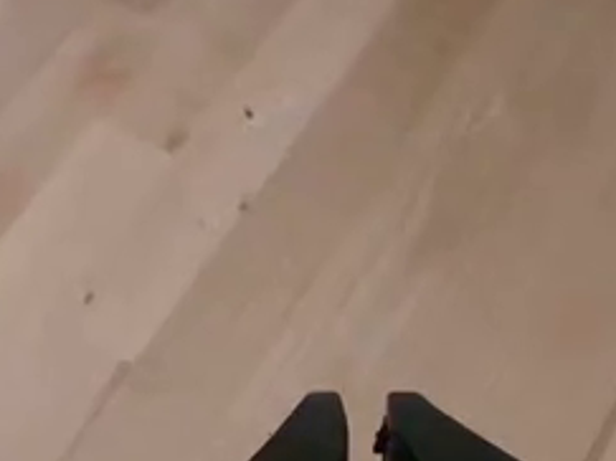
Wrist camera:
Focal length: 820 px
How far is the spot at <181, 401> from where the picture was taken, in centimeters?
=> about 35.6 centimeters
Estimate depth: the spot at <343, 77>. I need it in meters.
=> about 0.430 meters
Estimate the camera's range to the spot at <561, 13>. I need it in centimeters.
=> about 44.4 centimeters
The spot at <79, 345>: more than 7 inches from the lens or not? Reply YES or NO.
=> YES
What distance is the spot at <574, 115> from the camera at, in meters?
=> about 0.417 meters
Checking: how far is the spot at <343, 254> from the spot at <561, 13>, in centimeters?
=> about 18.0 centimeters
